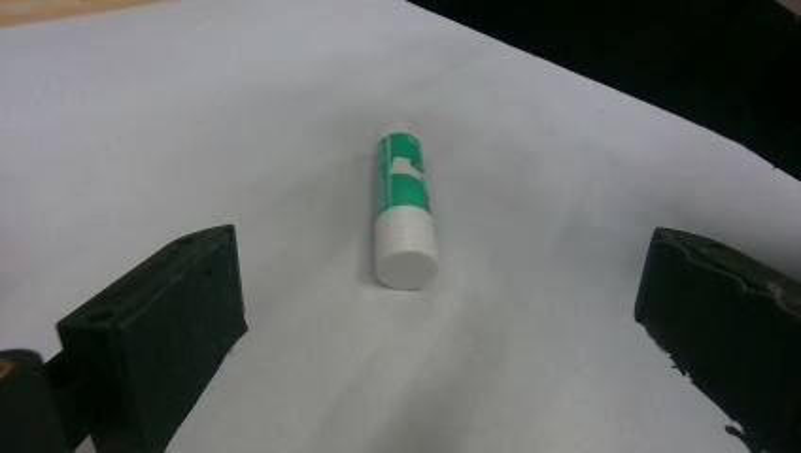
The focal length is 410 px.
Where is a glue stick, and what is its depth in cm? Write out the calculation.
Position in the image: (407, 265)
Endpoints: (378, 204), (427, 204)
Apparent size = 427 - 378 = 49 px
Real size ≈ 2.1 cm
Depth = focal length · real size / apparent size = 410 · 2.1 / 49 = 17.6 cm
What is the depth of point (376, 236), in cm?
17.4
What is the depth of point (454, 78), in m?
0.330
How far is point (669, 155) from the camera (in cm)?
31.5
